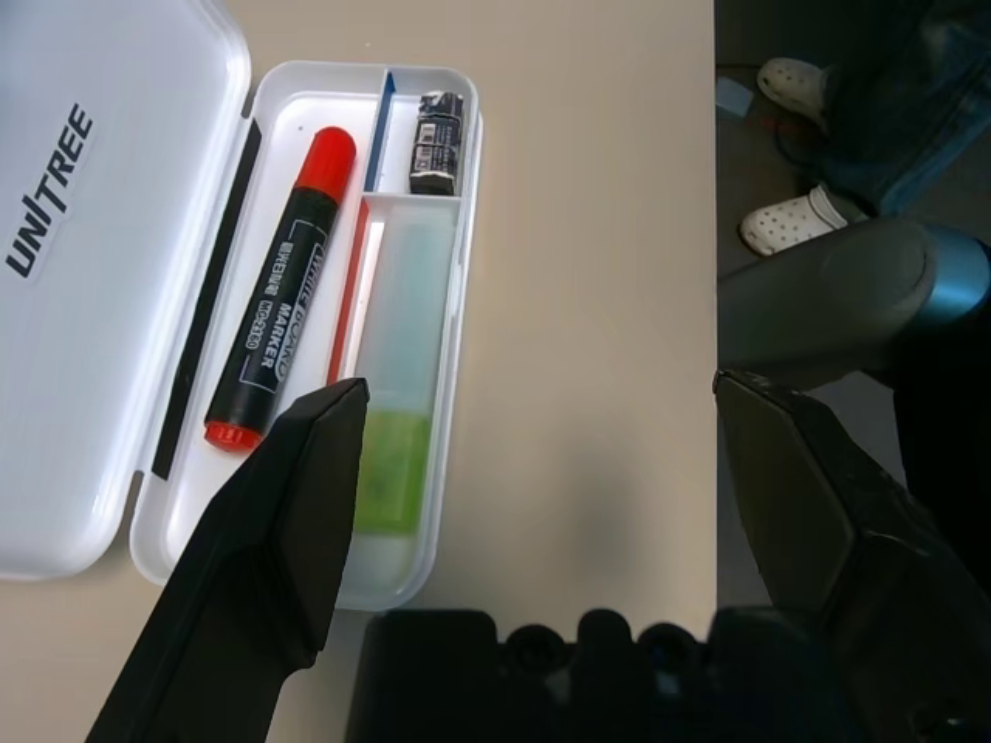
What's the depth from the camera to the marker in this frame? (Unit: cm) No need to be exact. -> 20
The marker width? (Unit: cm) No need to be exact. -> 2
